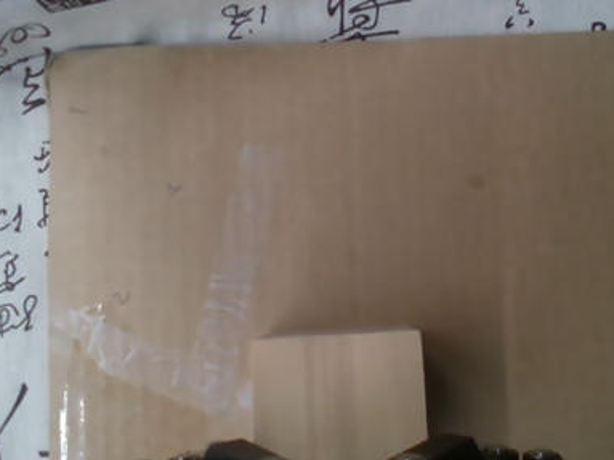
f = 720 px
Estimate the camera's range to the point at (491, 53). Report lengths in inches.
Approximately 12.3 in
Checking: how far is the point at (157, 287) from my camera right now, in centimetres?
Approximately 30.6 cm
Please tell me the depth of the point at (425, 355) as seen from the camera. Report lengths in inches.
Approximately 11.7 in
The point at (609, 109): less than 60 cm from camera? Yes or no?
Yes
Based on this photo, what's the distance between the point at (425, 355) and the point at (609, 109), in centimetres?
Approximately 13.2 cm
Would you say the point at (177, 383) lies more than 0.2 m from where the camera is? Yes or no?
Yes
